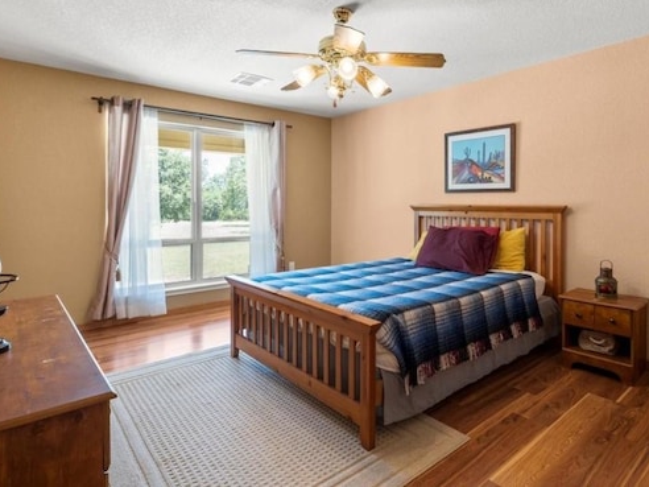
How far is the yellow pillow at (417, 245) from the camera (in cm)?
398.4
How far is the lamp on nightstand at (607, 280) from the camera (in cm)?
283.6
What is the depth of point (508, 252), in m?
3.406
